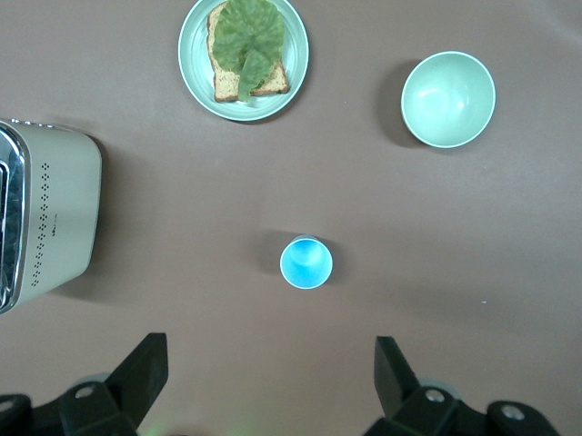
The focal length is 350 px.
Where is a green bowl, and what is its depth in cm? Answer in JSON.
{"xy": [447, 98], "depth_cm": 54.5}
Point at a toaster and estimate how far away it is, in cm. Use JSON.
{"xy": [50, 213], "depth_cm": 46.7}
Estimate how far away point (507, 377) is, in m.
0.633
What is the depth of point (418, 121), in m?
0.546
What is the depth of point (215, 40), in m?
0.527
